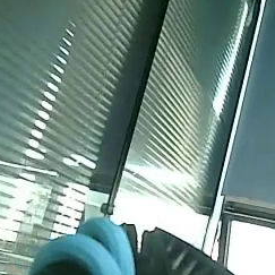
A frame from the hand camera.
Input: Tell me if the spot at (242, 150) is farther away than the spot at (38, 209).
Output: yes
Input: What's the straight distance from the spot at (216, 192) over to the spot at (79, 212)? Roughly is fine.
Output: 3 feet
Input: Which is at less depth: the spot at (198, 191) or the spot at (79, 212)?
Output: the spot at (79, 212)
